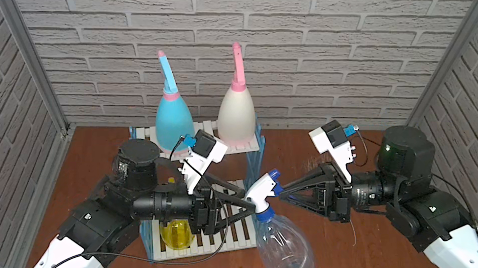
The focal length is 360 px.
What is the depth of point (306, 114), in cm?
123.3
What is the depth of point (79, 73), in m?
1.106
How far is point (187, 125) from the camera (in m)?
0.740
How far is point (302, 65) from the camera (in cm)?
108.5
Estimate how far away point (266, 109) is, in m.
1.221
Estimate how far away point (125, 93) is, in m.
1.168
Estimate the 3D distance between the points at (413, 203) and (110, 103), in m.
0.959
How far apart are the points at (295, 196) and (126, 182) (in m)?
0.276
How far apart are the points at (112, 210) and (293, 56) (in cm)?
75.5
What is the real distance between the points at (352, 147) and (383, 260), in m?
0.516
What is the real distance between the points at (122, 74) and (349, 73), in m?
0.694
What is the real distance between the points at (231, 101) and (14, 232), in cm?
71.5
